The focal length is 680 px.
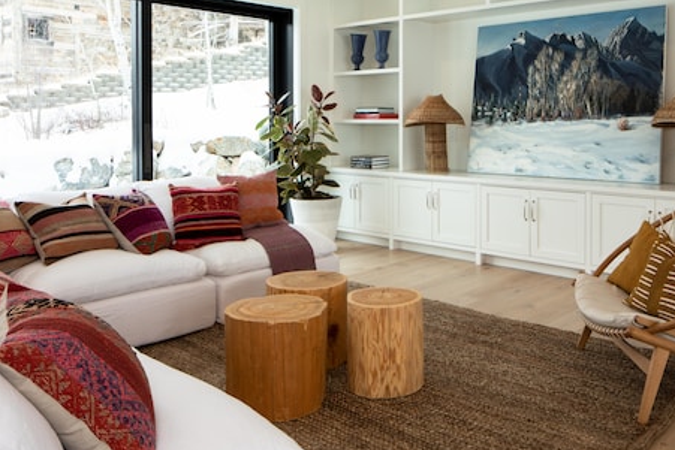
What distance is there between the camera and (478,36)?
570 centimetres

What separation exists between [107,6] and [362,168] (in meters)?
2.56

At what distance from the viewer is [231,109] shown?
5996 millimetres

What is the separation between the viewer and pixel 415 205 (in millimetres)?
5773

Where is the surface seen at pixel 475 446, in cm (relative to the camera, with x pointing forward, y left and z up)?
(237, -48, -76)

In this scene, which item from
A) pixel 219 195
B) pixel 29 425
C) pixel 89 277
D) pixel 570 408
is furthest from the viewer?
pixel 219 195

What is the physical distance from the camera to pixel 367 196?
20.3 ft

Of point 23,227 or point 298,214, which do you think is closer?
point 23,227

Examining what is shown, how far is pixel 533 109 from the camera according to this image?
5.33 m

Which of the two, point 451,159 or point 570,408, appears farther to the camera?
point 451,159

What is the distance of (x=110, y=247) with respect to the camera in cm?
370

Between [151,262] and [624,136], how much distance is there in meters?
3.37

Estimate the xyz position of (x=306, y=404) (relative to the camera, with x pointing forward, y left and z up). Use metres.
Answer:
(2.65, 0.12, -0.68)

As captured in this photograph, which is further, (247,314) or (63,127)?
(63,127)

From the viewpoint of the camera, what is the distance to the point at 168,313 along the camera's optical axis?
3.62 m

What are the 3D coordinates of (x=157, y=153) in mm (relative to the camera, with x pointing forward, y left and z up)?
(5483, 1407, 571)

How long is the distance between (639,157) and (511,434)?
299 centimetres

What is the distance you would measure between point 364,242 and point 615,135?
249 centimetres

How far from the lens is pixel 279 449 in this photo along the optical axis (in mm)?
1538

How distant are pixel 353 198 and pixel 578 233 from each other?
2.26 meters

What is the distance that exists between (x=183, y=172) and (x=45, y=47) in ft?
4.59

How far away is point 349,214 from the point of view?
6.38 m

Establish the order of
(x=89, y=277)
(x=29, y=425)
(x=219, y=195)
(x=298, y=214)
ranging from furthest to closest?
1. (x=298, y=214)
2. (x=219, y=195)
3. (x=89, y=277)
4. (x=29, y=425)
